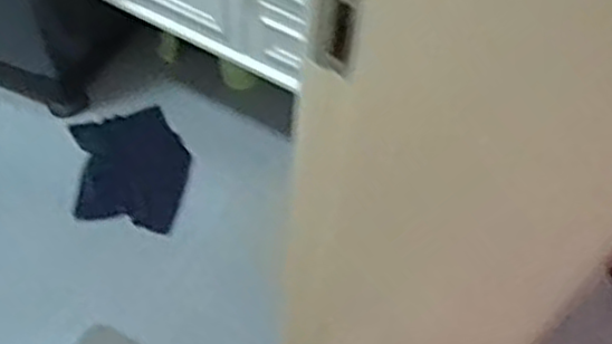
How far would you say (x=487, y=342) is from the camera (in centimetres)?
162.8

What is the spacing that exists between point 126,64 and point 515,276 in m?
0.994

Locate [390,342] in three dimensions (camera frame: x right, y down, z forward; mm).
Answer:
(180, 364, 1634)

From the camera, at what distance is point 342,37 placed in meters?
0.636

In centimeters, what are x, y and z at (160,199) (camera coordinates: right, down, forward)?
(-31.3, 5.9, 168.6)

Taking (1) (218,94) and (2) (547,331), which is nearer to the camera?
(2) (547,331)

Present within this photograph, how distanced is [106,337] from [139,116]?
20.98 inches

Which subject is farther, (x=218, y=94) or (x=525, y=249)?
(x=218, y=94)

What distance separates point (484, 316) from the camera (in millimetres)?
1620

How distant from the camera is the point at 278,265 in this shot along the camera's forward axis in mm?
1643

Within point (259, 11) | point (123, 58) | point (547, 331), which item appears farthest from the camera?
point (123, 58)

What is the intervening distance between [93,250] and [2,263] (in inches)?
6.90

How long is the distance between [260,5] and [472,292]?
75.0 cm

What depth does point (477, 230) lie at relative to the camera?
1660 millimetres

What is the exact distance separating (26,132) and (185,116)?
1.155ft

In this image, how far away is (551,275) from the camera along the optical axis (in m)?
1.631

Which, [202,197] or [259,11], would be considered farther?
[202,197]

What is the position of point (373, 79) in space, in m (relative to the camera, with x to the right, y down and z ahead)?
(0.144, -0.196, 1.637)

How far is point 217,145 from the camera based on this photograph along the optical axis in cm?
173.2

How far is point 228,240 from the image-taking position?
1644 millimetres

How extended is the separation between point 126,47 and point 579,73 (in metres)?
1.054

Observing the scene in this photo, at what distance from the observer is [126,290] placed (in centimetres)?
160.3

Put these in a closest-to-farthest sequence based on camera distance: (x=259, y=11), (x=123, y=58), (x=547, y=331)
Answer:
(x=259, y=11)
(x=547, y=331)
(x=123, y=58)
